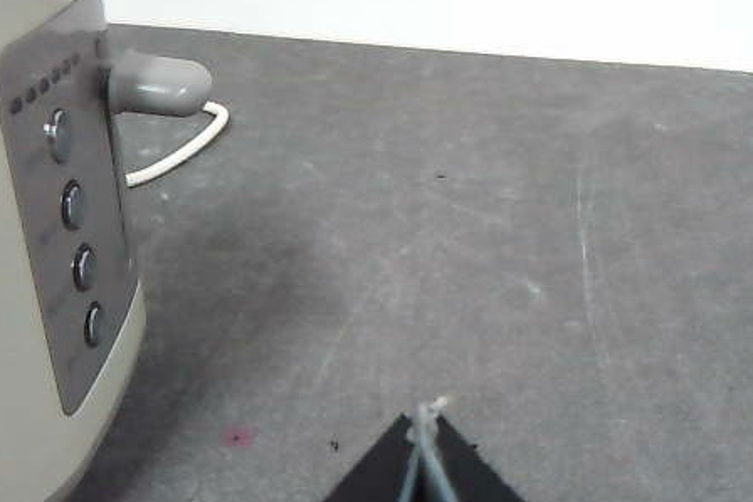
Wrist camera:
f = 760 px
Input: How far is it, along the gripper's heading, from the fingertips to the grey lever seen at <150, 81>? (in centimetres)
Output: 13.2 cm
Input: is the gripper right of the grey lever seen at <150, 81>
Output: Yes
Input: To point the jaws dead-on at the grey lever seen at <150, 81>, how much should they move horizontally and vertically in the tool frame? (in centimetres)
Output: 8.9 cm to the left; 4.5 cm up
